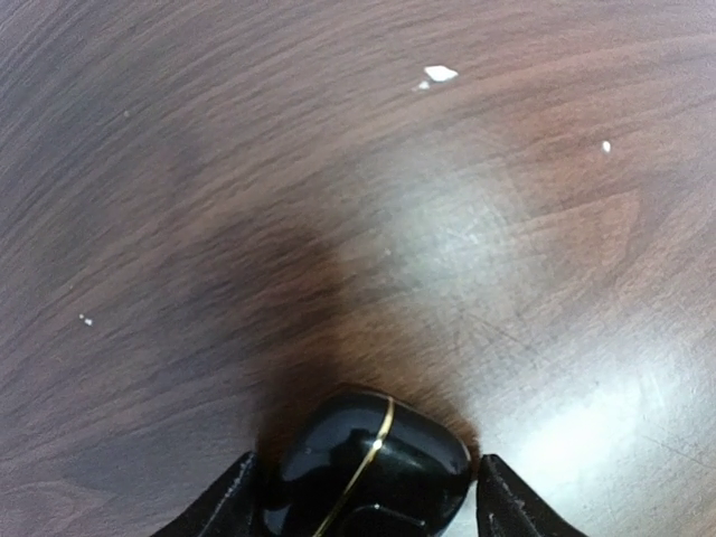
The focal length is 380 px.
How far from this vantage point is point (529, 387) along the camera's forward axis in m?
0.096

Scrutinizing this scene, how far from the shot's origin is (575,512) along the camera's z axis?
9.7 centimetres

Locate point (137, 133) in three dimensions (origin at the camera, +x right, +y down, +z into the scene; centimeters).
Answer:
(-6.9, -4.4, 9.2)

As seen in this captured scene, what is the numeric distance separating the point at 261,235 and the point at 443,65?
0.227 ft

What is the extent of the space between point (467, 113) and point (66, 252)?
0.128 metres

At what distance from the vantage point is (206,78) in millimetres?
92

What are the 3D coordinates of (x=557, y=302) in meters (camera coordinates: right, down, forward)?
(0.053, 0.006, 0.095)

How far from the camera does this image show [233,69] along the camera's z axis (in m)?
0.092

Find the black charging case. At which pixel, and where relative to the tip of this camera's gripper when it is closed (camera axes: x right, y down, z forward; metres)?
(369,448), offset (-0.001, -0.015, -0.013)

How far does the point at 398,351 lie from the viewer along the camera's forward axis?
9.5cm

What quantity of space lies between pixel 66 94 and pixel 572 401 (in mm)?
194

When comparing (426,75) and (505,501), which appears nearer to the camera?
(505,501)

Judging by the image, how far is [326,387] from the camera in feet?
0.312

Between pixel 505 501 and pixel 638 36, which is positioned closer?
pixel 505 501

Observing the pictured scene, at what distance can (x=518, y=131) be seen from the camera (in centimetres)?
9.4

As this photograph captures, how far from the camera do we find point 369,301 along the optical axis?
9.5cm
